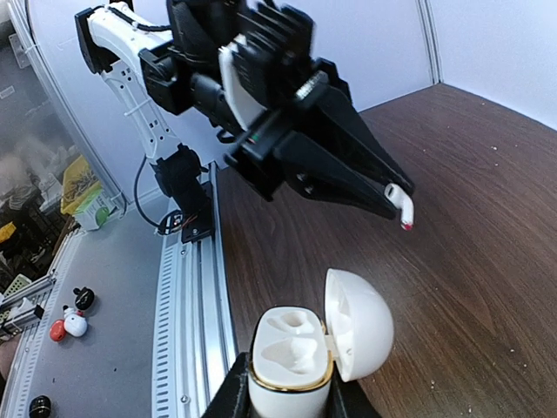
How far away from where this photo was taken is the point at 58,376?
1.166 ft

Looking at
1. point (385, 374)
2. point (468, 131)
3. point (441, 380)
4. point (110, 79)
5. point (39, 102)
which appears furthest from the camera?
point (39, 102)

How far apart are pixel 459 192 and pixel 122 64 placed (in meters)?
0.578

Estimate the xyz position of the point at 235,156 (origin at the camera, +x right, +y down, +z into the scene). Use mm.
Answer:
(-29, -31, 180)

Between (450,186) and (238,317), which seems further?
(450,186)

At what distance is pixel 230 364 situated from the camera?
31.4cm

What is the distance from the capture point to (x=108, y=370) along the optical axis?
34.7cm

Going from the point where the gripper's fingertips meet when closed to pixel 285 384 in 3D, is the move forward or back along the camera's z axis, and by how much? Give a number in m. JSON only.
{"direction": "back", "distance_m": 0.032}

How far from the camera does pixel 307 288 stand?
1.217 feet

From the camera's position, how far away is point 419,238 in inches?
14.47

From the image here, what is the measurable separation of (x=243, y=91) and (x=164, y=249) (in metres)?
0.471

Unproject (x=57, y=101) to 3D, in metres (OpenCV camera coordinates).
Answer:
(-0.580, -0.271, 0.571)

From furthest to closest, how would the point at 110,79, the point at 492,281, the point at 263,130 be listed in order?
1. the point at 110,79
2. the point at 492,281
3. the point at 263,130

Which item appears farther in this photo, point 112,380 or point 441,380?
point 112,380

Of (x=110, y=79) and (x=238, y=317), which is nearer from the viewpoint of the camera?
(x=238, y=317)

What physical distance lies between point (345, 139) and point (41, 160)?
141.6cm

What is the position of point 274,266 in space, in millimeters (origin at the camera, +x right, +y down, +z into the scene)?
(-12, 86, 419)

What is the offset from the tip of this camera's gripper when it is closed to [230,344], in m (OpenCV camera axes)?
(-0.067, 0.116, 0.245)

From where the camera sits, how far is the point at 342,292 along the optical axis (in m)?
0.086

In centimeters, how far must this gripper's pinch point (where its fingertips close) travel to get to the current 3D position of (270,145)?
11.6

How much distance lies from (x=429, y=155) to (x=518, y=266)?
281 millimetres

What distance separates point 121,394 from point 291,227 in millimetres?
367

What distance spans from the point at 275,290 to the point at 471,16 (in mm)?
764

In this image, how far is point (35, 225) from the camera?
2.576 meters

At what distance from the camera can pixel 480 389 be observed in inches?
7.78

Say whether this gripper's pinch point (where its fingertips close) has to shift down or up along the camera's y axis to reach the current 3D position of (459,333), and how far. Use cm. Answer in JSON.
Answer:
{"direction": "down", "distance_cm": 7.7}

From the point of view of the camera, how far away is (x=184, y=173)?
0.529 m
